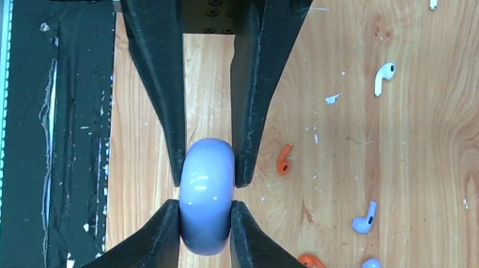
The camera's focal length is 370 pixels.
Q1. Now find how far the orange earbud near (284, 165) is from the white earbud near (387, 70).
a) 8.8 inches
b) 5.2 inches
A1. b

